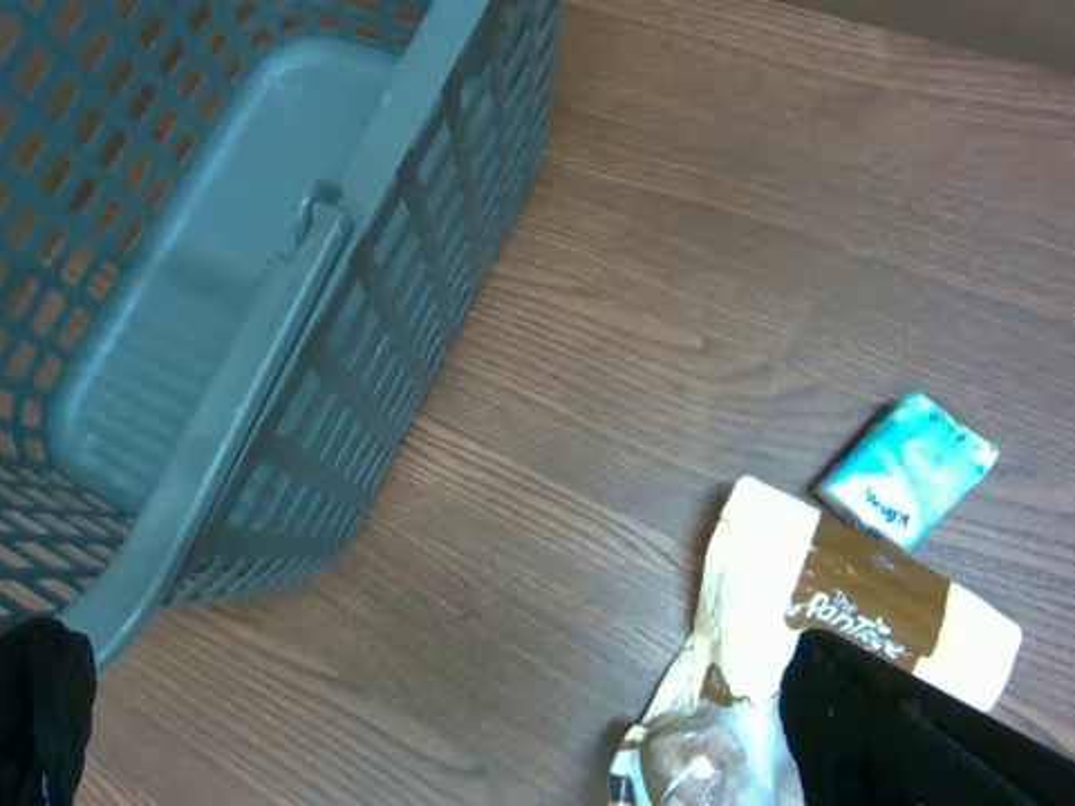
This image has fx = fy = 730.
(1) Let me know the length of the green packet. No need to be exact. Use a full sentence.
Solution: Taking its longest dimension, the green packet measures about 3in.
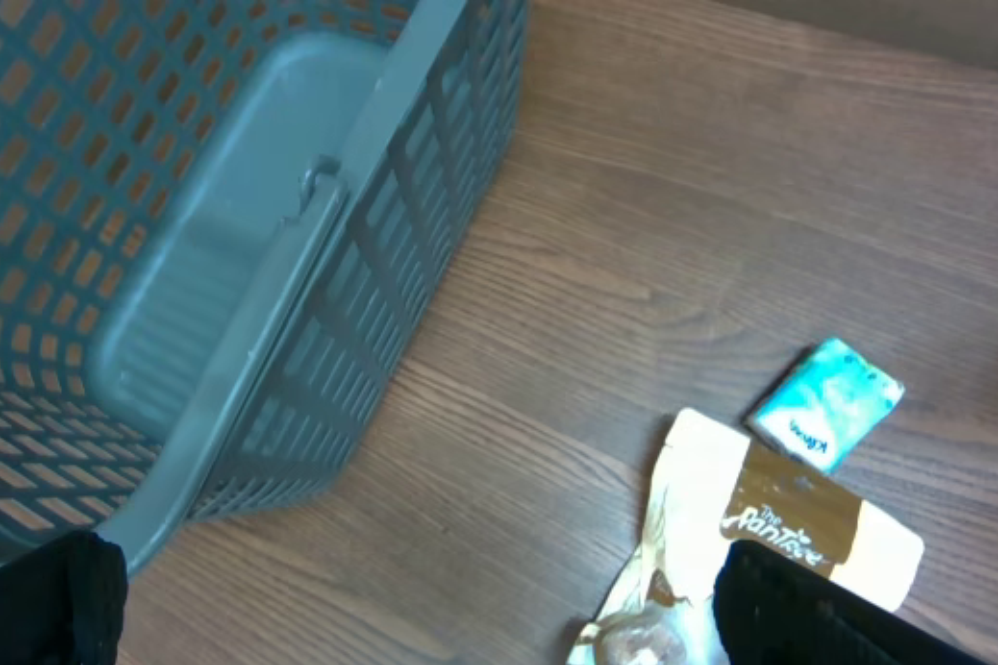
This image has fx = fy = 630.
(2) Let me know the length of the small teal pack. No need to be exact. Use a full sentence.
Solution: Taking its longest dimension, the small teal pack measures about 3in.
